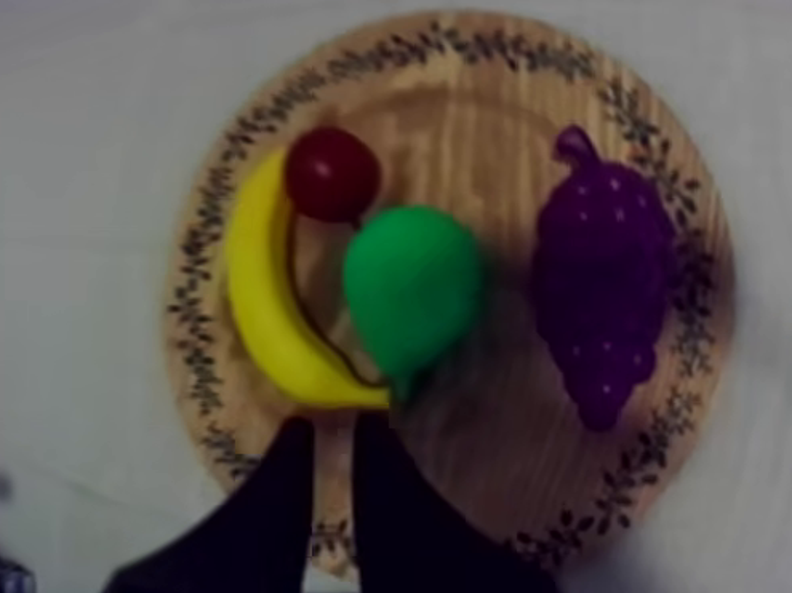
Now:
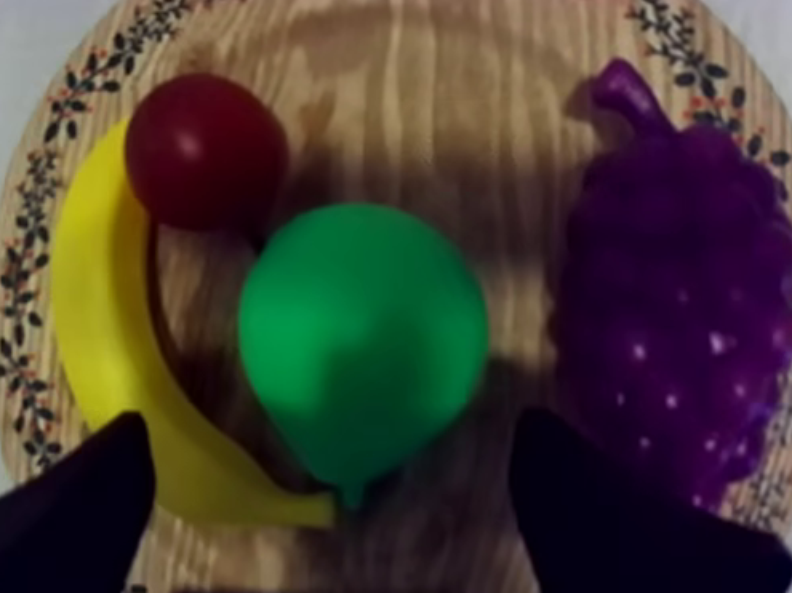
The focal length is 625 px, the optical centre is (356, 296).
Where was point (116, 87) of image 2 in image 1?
[274, 130]
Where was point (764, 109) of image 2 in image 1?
[682, 153]
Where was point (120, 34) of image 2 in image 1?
[277, 96]
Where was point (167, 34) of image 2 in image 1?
[308, 98]
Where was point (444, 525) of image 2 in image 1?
[461, 415]
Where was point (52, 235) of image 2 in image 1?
[224, 221]
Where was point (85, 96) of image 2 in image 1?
[252, 134]
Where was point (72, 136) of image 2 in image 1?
[243, 159]
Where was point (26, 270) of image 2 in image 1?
[203, 243]
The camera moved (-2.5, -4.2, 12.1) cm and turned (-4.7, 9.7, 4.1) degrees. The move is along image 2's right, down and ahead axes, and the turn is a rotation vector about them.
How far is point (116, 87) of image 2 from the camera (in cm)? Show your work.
Match in image 1: (274, 130)
Lens distortion: too large to triangulate
Depth ≈ 21.3 cm
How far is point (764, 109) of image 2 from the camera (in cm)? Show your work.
Match in image 1: (682, 153)
Lens distortion: too large to triangulate
Depth ≈ 16.3 cm
